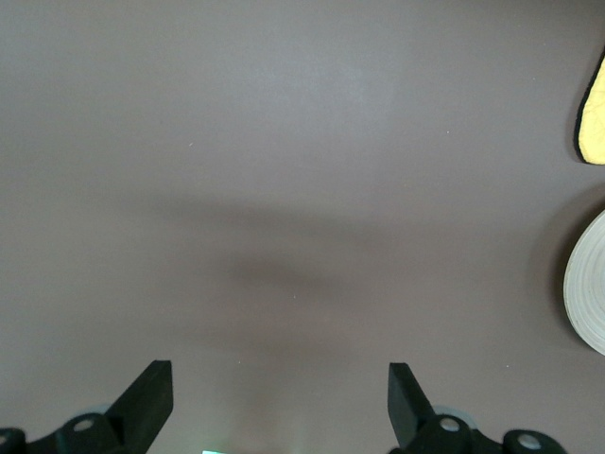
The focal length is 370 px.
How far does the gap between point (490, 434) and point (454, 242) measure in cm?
37.4

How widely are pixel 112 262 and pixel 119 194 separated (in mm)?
108

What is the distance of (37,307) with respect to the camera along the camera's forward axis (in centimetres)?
57.8

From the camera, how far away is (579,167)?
54.1cm

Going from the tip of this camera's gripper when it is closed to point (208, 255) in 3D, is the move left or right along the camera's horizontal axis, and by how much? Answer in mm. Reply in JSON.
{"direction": "left", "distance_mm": 139}

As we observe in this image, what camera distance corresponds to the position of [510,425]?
2.134ft

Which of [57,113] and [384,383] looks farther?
[384,383]

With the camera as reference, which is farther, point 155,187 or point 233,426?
point 233,426

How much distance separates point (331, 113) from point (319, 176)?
0.293 feet

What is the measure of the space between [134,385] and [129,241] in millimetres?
477

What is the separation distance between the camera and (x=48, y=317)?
58.3 cm

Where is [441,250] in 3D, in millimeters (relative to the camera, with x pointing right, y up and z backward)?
(212, -30, -568)

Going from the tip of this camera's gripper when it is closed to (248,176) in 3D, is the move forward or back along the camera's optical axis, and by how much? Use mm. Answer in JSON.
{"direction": "forward", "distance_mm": 370}

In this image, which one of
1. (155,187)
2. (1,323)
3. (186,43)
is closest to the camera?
(186,43)

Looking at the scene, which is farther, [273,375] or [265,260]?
[273,375]

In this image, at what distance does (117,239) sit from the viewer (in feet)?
1.818

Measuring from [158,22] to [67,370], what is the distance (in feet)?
1.846

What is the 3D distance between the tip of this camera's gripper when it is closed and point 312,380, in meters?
0.494

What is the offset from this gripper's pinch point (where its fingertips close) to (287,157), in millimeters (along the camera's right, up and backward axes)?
(-15, 168, -365)

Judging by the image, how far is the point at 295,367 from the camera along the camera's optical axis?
2.010 feet

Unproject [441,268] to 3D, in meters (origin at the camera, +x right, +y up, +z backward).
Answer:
(0.215, -0.058, -0.575)

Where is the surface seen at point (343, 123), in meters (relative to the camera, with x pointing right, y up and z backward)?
(0.054, 0.153, -0.521)

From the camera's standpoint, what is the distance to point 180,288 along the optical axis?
574 mm

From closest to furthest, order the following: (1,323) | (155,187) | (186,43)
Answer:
(186,43)
(155,187)
(1,323)

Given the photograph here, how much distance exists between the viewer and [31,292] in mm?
572

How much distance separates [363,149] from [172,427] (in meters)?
0.572

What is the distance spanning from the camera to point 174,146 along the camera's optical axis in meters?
0.523
